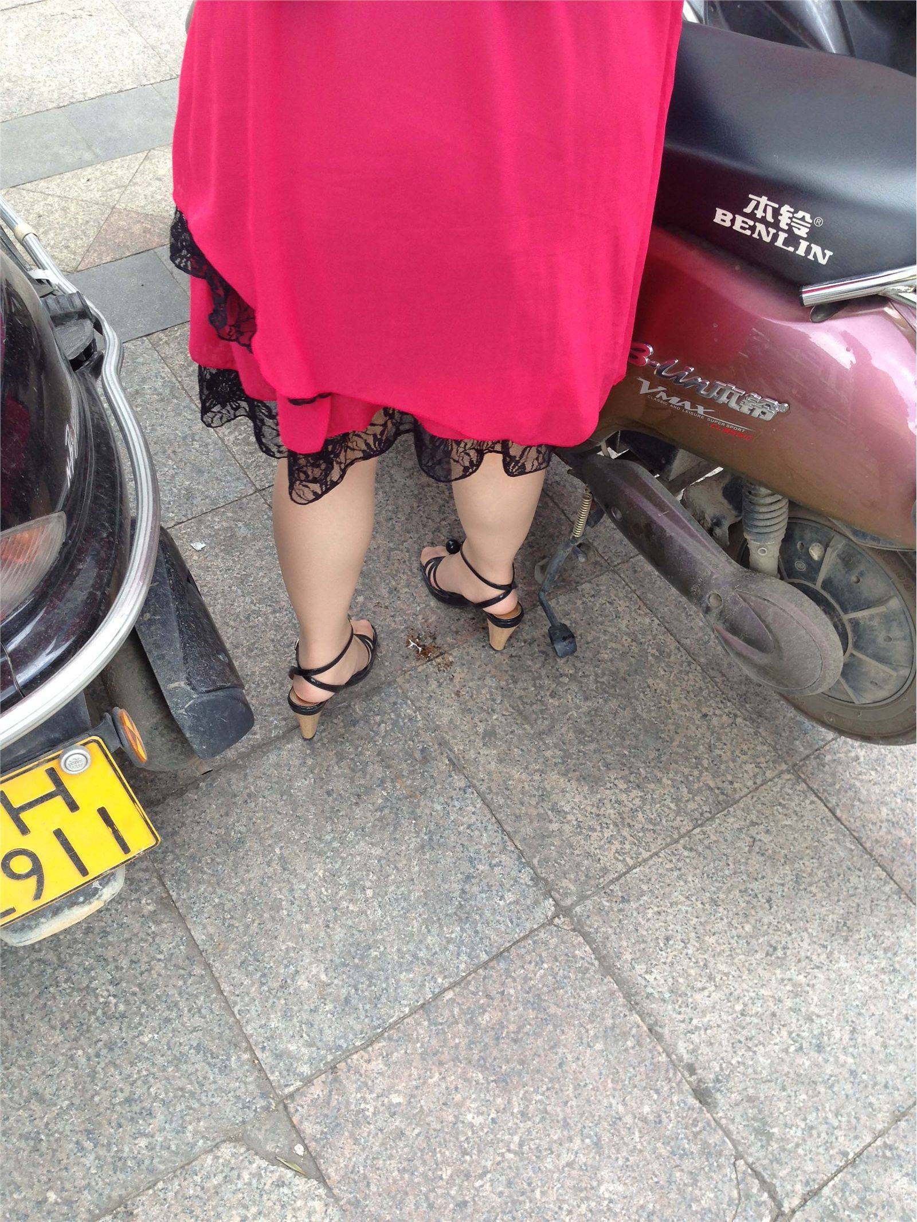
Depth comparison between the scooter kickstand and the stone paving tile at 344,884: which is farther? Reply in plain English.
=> The scooter kickstand is deeper.
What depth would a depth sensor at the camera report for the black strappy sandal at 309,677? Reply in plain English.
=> That's 1.8 m.
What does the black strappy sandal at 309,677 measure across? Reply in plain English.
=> The black strappy sandal at 309,677: about 0.1 m.
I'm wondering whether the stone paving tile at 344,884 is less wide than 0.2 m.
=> no
